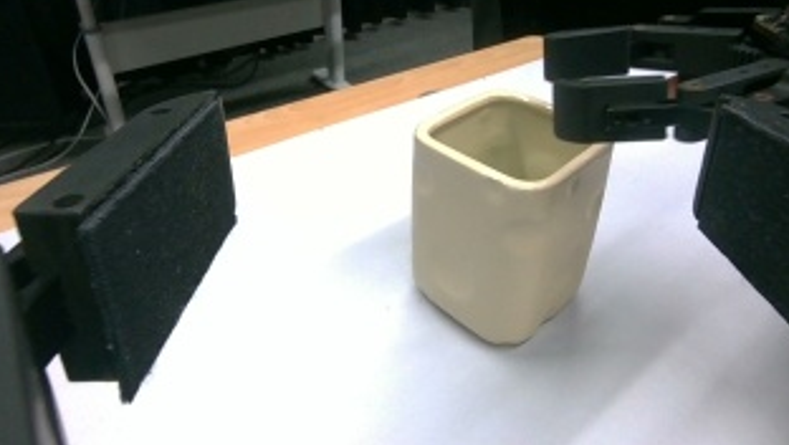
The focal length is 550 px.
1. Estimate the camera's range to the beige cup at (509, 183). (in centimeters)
24 cm.
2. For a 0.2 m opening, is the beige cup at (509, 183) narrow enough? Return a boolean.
True
